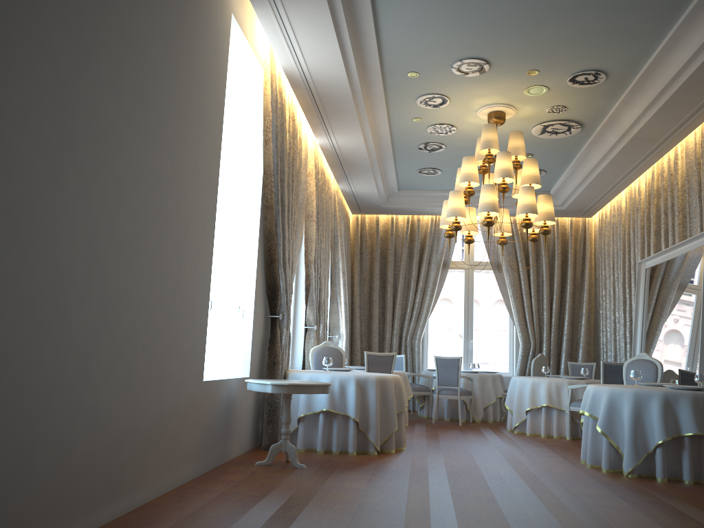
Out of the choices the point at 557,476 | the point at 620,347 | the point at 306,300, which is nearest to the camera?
the point at 557,476

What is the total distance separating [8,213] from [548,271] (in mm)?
11220

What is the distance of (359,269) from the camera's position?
12.9 m

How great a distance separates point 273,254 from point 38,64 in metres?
4.10

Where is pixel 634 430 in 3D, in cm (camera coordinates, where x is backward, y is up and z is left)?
(-584, -160, -270)

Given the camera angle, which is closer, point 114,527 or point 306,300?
point 114,527

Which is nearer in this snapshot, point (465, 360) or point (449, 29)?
point (449, 29)

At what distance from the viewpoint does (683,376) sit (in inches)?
290

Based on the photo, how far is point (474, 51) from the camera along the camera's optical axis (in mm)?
6567

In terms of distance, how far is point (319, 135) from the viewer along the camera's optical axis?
850 cm

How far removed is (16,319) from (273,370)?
165 inches

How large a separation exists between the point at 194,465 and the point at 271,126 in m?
3.56

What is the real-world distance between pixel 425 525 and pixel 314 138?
6.54m

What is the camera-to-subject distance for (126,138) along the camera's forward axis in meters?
3.66

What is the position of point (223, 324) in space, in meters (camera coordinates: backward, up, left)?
(-6.49, -0.64, 1.37)

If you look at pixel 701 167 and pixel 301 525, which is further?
pixel 701 167

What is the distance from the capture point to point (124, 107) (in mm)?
3622

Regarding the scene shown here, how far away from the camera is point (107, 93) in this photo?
342 cm

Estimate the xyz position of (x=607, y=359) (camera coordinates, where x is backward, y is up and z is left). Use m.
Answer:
(-11.37, -1.79, -4.76)

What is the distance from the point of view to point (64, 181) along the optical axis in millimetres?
3035

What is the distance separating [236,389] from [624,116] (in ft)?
19.5

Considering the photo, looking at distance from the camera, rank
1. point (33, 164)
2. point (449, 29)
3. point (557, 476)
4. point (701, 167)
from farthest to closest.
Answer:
point (701, 167) → point (449, 29) → point (557, 476) → point (33, 164)

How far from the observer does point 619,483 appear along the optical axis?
5.44m
